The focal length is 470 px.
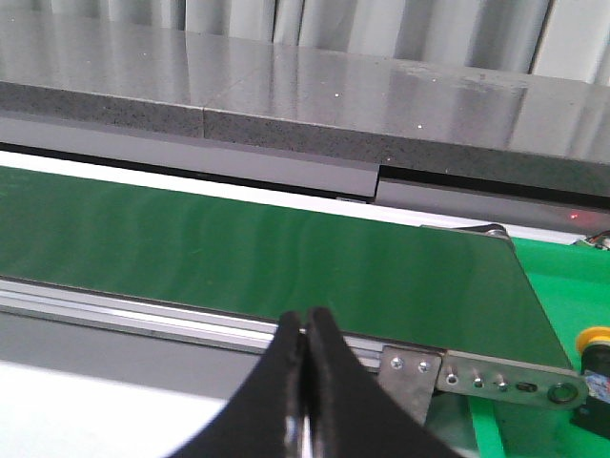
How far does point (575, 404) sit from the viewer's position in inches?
10.65

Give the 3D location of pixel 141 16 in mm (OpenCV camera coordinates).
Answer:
(-376, -471, 1109)

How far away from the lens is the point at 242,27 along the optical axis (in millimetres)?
1091

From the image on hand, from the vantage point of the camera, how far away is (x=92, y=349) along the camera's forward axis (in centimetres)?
34.2

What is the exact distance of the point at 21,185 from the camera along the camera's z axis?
0.398 meters

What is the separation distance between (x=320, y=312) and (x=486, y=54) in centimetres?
110.4

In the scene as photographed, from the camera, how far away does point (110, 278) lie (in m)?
0.302

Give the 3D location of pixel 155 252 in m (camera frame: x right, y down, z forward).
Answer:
(-0.103, 0.024, 0.332)

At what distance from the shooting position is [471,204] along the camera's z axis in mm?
586

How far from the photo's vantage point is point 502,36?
1035 millimetres

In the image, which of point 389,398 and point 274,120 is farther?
point 274,120

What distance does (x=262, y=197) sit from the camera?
585mm

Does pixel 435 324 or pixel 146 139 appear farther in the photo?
pixel 146 139

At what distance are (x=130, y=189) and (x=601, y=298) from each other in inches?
17.85

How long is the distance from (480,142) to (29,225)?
46.5 centimetres

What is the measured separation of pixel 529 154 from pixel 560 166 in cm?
3.8

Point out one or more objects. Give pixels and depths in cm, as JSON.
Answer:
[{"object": "button", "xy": [596, 336], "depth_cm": 36.0}, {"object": "green bin", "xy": [553, 297], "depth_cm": 45.0}]

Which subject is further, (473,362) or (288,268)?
(288,268)
